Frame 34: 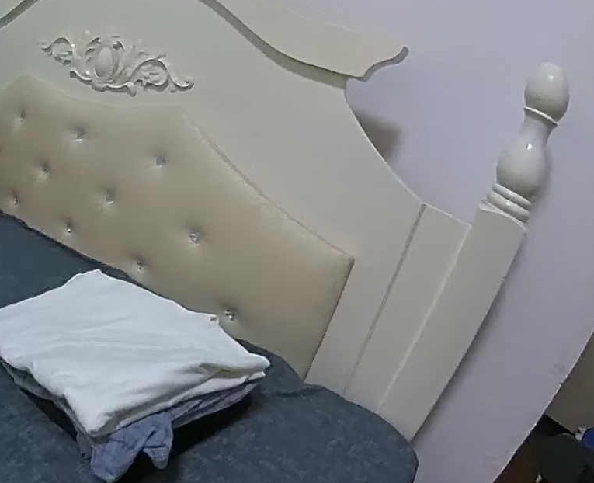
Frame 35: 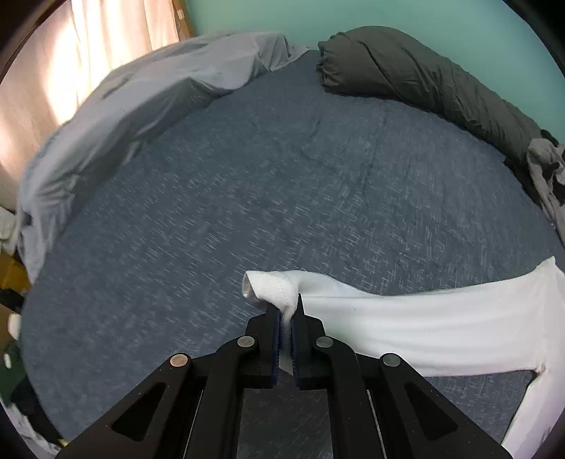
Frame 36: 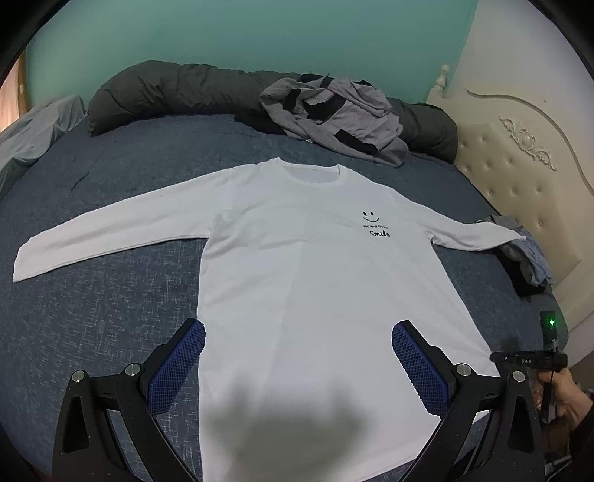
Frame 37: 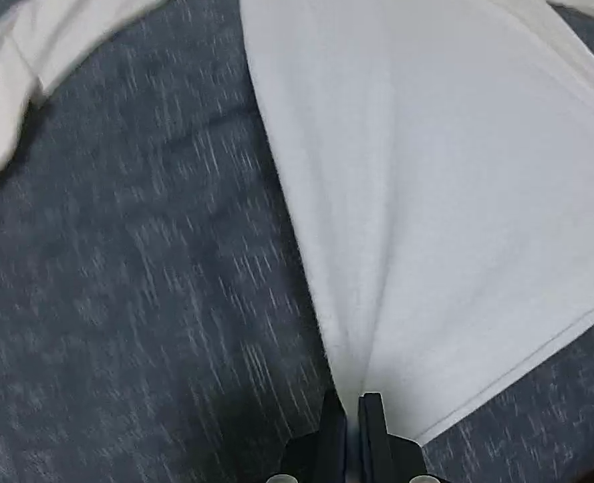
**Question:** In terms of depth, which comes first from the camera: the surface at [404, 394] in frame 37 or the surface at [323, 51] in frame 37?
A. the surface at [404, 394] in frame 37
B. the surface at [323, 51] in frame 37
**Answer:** A

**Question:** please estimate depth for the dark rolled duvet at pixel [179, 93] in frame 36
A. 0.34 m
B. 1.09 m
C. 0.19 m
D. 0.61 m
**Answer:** D

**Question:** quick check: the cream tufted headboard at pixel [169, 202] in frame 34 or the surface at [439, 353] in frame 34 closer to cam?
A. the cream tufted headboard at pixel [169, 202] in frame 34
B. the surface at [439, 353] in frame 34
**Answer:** B

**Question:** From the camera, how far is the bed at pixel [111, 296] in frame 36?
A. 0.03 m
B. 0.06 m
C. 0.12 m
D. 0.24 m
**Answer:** D

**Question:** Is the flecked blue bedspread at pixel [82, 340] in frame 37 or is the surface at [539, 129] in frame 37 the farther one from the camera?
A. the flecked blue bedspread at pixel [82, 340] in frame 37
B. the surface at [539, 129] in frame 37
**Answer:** B

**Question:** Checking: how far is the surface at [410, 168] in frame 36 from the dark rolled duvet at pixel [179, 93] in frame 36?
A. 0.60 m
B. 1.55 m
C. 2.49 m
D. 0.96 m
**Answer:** D

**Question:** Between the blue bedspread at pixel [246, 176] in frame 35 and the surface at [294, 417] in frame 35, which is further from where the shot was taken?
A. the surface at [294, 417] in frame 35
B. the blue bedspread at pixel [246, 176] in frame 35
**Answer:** B

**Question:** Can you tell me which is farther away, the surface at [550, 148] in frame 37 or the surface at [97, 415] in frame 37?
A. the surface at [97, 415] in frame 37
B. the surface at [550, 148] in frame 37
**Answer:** B

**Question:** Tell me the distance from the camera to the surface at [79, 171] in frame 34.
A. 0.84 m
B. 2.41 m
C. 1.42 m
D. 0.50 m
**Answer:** A

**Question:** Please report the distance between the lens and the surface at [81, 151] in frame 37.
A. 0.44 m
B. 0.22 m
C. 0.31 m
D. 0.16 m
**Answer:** B

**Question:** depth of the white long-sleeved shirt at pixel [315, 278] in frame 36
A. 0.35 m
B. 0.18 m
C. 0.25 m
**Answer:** A

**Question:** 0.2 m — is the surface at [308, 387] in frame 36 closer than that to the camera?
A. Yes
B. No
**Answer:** B

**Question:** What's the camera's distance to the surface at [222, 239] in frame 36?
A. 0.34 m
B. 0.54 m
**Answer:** A

